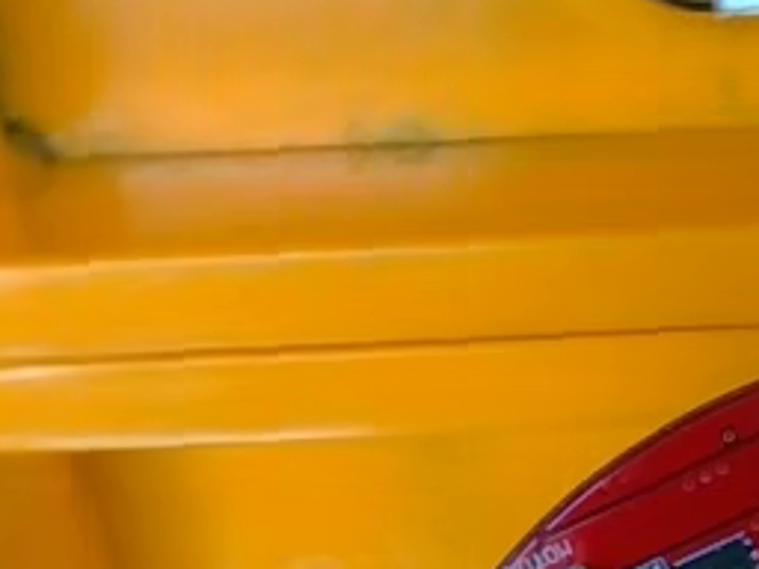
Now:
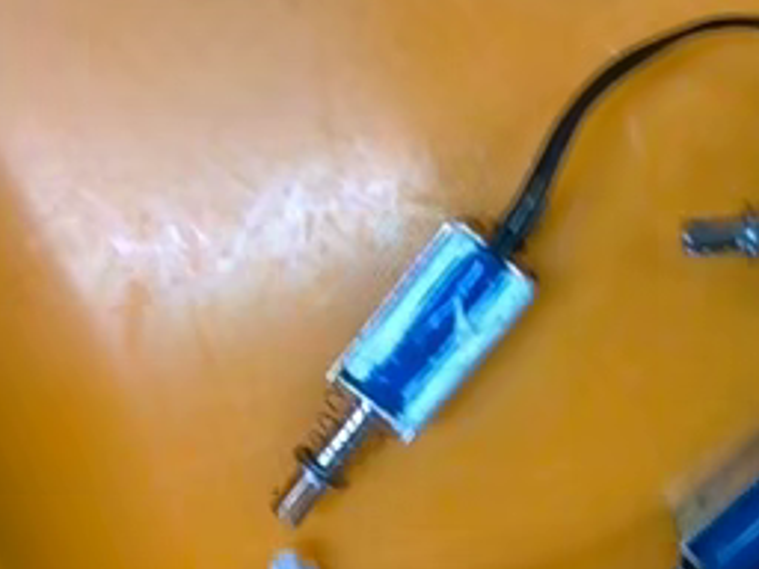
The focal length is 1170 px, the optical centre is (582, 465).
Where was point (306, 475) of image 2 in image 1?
out of view
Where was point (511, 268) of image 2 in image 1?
out of view
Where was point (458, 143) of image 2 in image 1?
out of view
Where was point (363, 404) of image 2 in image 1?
out of view
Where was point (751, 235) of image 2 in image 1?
out of view
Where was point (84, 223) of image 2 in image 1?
out of view
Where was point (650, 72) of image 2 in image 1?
out of view
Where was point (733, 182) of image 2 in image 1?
out of view
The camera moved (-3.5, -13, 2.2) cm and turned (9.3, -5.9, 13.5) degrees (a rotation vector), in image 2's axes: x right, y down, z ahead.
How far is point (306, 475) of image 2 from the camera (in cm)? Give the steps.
Same point in image 1: out of view, so can't triangulate
Estimated depth ≈ 17.9 cm
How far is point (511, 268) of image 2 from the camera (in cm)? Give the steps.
Same point in image 1: out of view, so can't triangulate
Estimated depth ≈ 16.6 cm
